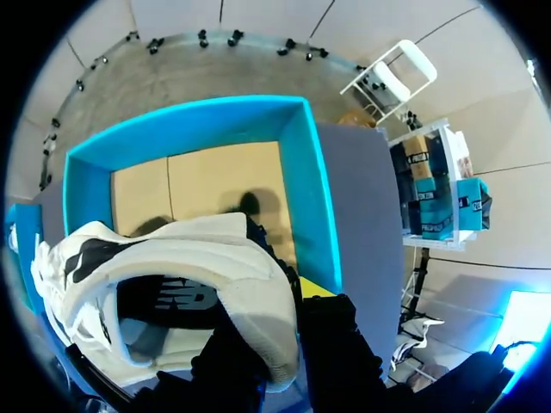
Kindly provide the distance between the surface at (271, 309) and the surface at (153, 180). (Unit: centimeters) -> Estimated: 31.8 cm.
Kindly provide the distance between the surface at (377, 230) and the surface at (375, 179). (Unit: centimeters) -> Estimated: 12.6 cm.
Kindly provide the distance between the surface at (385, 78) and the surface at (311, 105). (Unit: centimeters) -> Estimated: 67.5 cm.
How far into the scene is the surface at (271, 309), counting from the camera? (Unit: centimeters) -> Close to 6.5 cm.
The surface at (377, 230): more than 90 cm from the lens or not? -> no
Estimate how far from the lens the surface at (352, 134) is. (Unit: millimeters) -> The depth is 393 mm.
